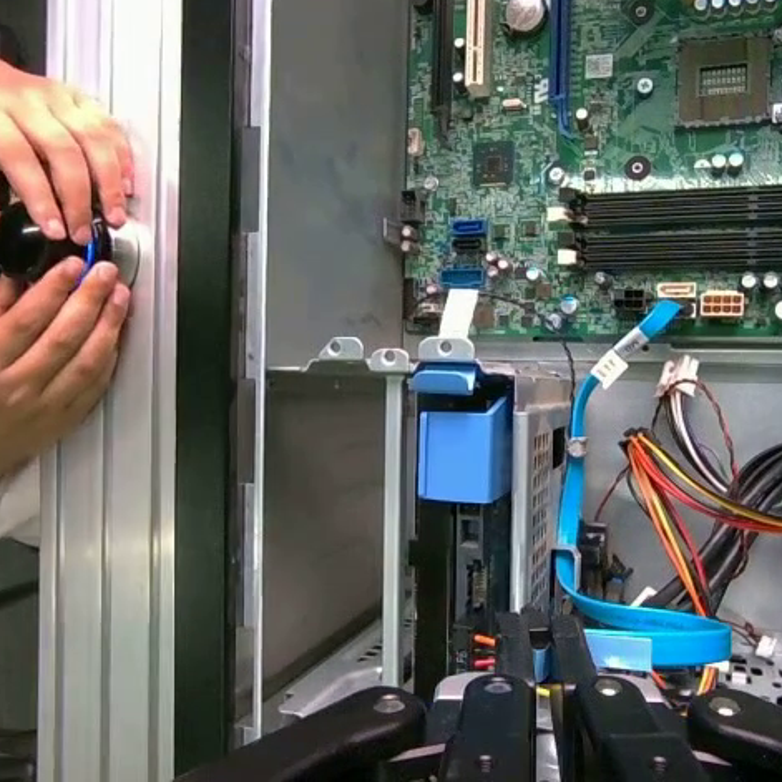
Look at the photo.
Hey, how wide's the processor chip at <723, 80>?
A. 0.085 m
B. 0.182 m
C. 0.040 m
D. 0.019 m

C.

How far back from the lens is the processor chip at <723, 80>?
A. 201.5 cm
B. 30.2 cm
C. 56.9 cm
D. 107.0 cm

B.

